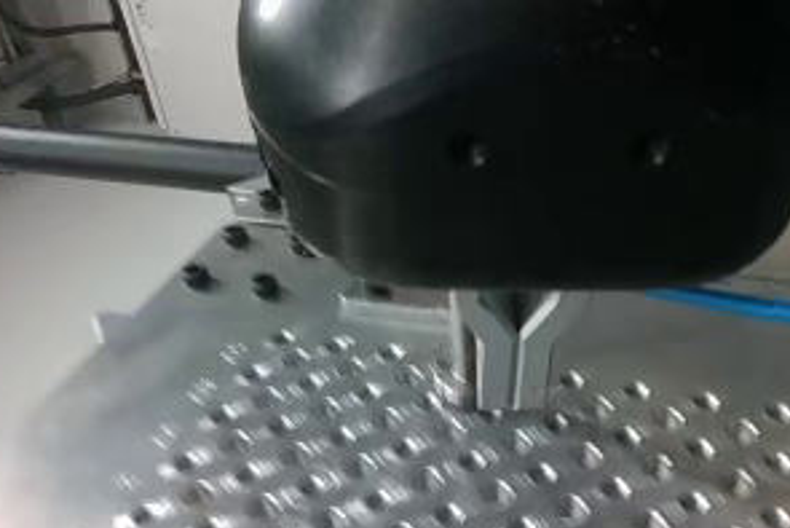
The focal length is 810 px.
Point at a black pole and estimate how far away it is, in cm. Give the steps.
Pixel: (188, 164)
Edges: (66, 176), (70, 133)
Apparent span = √((70 − 66)² + (176 − 133)²) = 43 px
Actual span ≈ 2.5 cm
Depth = focal length × actual span / apparent span = 810 × 2.5 / 43 = 47.1 cm
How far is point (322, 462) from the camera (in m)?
0.236
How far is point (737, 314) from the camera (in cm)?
27.8
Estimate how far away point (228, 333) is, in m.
0.289
